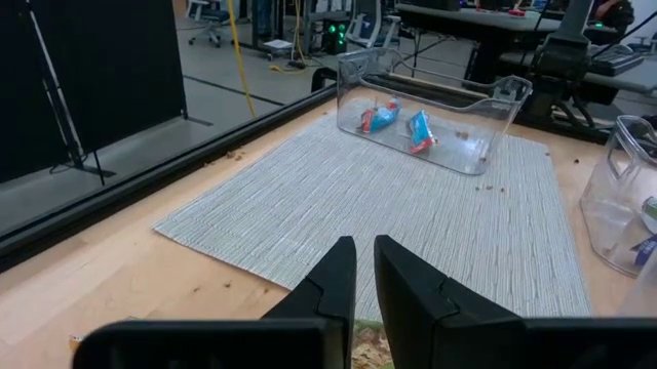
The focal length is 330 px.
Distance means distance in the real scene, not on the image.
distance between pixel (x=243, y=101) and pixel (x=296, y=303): 333.1 cm.
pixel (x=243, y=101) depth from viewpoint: 317.7 cm.
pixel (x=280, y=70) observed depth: 422.8 cm.
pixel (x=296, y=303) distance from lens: 6.4 cm.
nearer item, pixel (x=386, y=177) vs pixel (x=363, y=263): Pixel (x=363, y=263).
